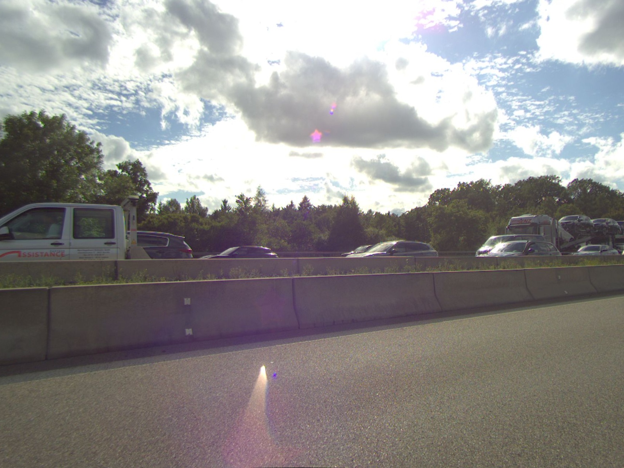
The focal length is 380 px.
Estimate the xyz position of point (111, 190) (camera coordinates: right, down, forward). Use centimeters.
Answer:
(-1820, -374, 3436)

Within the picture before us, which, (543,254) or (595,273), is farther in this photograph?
(543,254)

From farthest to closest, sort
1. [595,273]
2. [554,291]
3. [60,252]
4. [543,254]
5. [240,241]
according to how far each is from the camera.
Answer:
[240,241] > [543,254] > [595,273] > [554,291] > [60,252]

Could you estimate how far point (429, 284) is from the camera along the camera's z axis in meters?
8.38

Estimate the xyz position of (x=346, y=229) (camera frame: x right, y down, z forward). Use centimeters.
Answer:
(386, -50, 4389)

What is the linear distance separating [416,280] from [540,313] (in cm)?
256

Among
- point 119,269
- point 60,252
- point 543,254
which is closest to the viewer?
point 119,269

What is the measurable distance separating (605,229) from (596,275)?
31041 millimetres

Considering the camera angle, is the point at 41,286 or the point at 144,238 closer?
the point at 41,286

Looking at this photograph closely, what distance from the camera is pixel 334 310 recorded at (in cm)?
684

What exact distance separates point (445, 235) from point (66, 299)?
170 ft

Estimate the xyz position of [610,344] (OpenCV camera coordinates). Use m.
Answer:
(4.32, 1.54, 5.70)

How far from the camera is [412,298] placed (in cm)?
803

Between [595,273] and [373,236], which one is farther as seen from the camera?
[373,236]

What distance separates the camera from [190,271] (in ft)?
22.5

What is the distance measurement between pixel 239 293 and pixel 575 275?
10.8 metres

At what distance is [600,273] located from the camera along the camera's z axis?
499 inches

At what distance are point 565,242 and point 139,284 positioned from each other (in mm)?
35148

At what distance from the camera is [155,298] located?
5361 millimetres

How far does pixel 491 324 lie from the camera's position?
22.4ft

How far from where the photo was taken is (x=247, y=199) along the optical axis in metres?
36.3

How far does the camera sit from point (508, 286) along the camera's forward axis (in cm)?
987

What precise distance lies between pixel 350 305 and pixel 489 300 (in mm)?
4142
